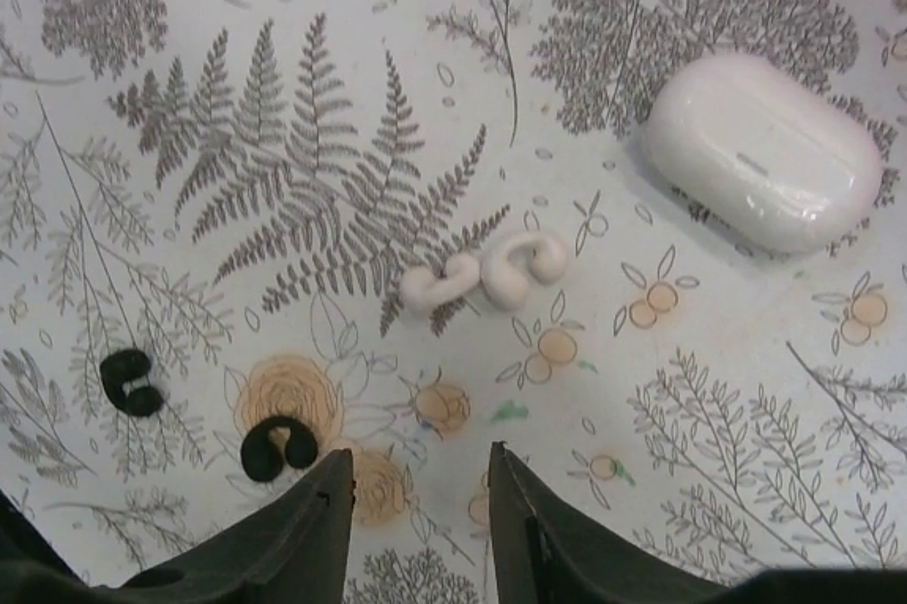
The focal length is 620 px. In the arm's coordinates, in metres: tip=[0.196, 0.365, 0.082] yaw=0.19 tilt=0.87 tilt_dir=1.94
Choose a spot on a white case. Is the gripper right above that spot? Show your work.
White case: pixel (753, 145)
Going straight down, the gripper lands at: (462, 437)
Offset right in the picture ≈ 0.086 m
Offset up in the picture ≈ 0.086 m
Picture right, in the arm's axes = (cos(yaw), sin(yaw)) = (cos(0.19), sin(0.19)) = (0.982, 0.189)
Picture up, in the arm's axes = (-sin(yaw), cos(yaw)) = (-0.189, 0.982)
Move = offset right × picture right + offset up × picture up = 0.086 × (0.982, 0.189) + 0.086 × (-0.189, 0.982) = (0.068, 0.101) m
New position = tip + move = (0.196, 0.365) + (0.068, 0.101) = (0.264, 0.466) m
Length of the move = √(0.068² + 0.101²) = 0.122 m
Lined up (within 0.02 m)? 0.122 ≥ 0.02, so no
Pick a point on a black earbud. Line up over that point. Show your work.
Black earbud: pixel (262, 461)
Going straight down, the gripper lands at: (462, 437)
Offset right in the picture ≈ -0.069 m
Offset up in the picture ≈ -0.009 m
Picture right, in the arm's axes = (cos(yaw), sin(yaw)) = (cos(0.19), sin(0.19)) = (0.982, 0.189)
Picture up, in the arm's axes = (-sin(yaw), cos(yaw)) = (-0.189, 0.982)
Move = offset right × picture right + offset up × picture up = -0.069 × (0.982, 0.189) + (-0.009) × (-0.189, 0.982) = (-0.066, -0.022) m
New position = tip + move = (0.196, 0.365) + (-0.066, -0.022) = (0.130, 0.343) m
Length of the move = √((-0.066)² + (-0.022)²) = 0.070 m
Lined up before moving (within 0.02 m)? 0.070 ≥ 0.02, so no
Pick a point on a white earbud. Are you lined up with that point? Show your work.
White earbud: pixel (505, 283)
Going straight down, the gripper lands at: (462, 437)
Offset right in the picture ≈ 0.017 m
Offset up in the picture ≈ 0.051 m
Picture right, in the arm's axes = (cos(yaw), sin(yaw)) = (cos(0.19), sin(0.19)) = (0.982, 0.189)
Picture up, in the arm's axes = (-sin(yaw), cos(yaw)) = (-0.189, 0.982)
Move = offset right × picture right + offset up × picture up = 0.017 × (0.982, 0.189) + 0.051 × (-0.189, 0.982) = (0.007, 0.053) m
New position = tip + move = (0.196, 0.365) + (0.007, 0.053) = (0.203, 0.418) m
Length of the move = √(0.007² + 0.053²) = 0.053 m
Lined up (within 0.02 m)? 0.053 ≥ 0.02, so no
